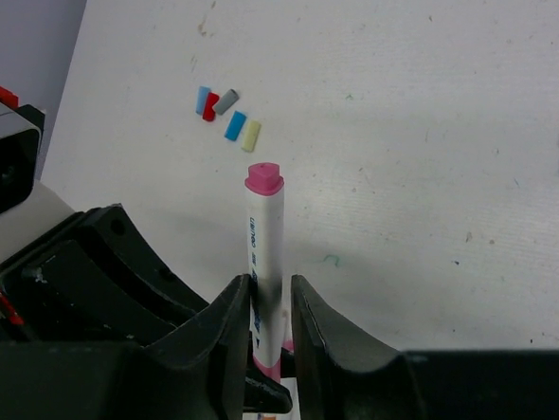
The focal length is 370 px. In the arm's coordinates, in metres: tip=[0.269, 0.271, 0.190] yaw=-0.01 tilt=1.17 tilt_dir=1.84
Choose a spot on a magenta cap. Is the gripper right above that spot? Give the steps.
Magenta cap: pixel (263, 180)
Where the gripper would land: (269, 268)
Gap right in the picture ~ 0.020 m
Gap up in the picture ~ 0.024 m
Picture right, in the arm's axes = (cos(yaw), sin(yaw)) = (cos(-0.01), sin(-0.01)) = (1.000, -0.010)
Picture up, in the arm's axes = (-sin(yaw), cos(yaw)) = (0.010, 1.000)
Move = gap right * picture right + gap up * picture up = 0.020 * (1.000, -0.010) + 0.024 * (0.010, 1.000) = (0.020, 0.024) m
Target = tip + move = (0.269, 0.271) + (0.020, 0.024) = (0.289, 0.295) m
Length of the move = sqrt(0.020**2 + 0.024**2) = 0.031 m
Lined up (within 0.02 m)? 0.031 >= 0.02, so no
